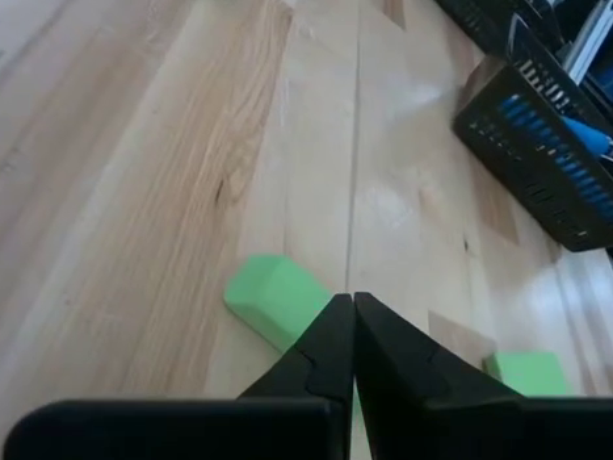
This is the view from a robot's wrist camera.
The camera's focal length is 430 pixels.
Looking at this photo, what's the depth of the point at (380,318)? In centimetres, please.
Around 8.7 cm
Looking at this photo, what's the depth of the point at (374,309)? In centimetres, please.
Around 9.3 cm
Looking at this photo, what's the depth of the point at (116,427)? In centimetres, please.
Around 3.5 cm
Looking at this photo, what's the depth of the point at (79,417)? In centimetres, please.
Around 3.4 cm
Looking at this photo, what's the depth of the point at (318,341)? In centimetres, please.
Around 7.6 cm
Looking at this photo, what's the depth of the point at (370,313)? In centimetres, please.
Around 9.0 cm
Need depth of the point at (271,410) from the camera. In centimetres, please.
Around 3.4 cm
